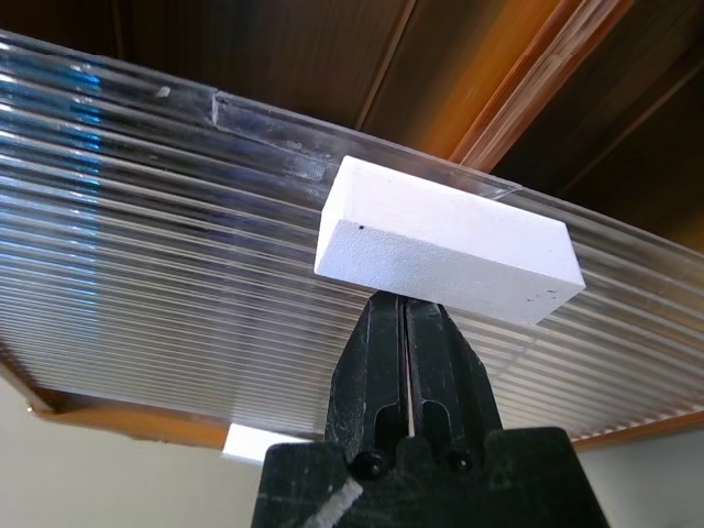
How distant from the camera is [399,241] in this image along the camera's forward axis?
9.4 cm

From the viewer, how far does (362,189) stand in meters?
0.097

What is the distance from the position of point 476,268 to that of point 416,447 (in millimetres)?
48

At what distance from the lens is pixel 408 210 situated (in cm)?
9.7

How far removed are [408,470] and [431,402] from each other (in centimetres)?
1.4

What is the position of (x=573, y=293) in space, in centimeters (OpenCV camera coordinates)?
(5.5, 0.7, 10.5)

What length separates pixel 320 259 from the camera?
0.338 ft

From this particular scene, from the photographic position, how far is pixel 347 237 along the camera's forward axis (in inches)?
3.73

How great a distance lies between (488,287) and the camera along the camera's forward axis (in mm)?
102

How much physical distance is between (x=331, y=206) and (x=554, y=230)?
0.187 feet

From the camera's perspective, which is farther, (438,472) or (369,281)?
(369,281)

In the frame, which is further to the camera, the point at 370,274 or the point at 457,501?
the point at 370,274

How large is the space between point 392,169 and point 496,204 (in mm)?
28

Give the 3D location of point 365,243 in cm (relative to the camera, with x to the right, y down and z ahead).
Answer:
(0.4, -0.4, 9.5)

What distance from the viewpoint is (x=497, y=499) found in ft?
0.180

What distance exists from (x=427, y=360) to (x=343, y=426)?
0.065 feet

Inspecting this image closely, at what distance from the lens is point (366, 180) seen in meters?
0.099

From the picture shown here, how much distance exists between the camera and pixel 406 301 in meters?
0.105

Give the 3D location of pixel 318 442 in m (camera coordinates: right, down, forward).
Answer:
(-0.005, 0.027, 0.065)

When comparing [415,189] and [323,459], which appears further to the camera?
[415,189]
